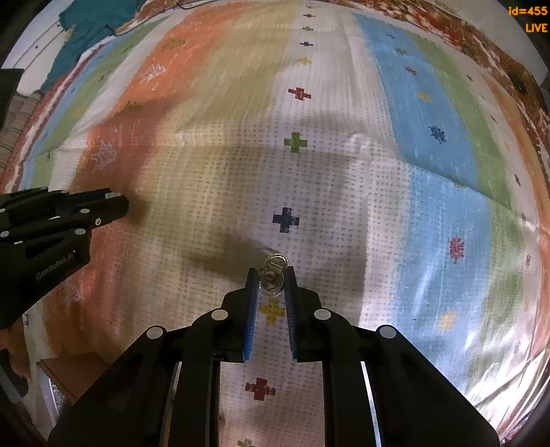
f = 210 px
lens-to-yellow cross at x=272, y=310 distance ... 12.0 centimeters.
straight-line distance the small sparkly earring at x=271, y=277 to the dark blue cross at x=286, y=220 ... 3.6 centimeters.
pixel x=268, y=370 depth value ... 11.1 centimeters.
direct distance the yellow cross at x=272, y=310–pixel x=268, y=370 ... 4.1 centimeters.
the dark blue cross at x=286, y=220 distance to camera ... 13.2 centimeters.
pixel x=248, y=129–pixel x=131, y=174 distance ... 10.7 centimeters.
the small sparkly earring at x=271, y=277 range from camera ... 12.5 centimeters.
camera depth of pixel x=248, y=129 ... 14.7 centimeters.
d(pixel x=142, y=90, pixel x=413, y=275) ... 32.2 centimeters.
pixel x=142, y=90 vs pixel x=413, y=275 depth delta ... 5.6 centimeters.
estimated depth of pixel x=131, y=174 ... 14.9 centimeters.
